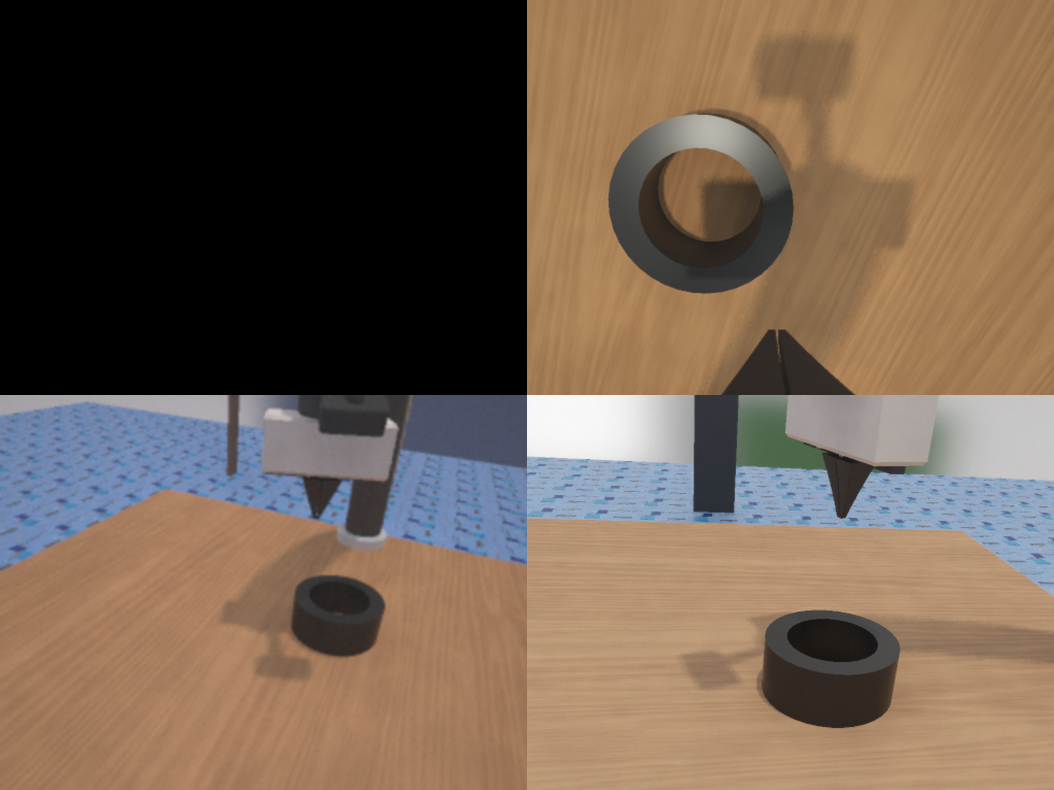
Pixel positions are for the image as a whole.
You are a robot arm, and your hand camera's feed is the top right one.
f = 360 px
Quick one: depth of the roll of tape at <679, 249>? Round it.
About 25 centimeters.
Left or right of the gripper: the roll of tape at <679, 249>?
I'm going with left.
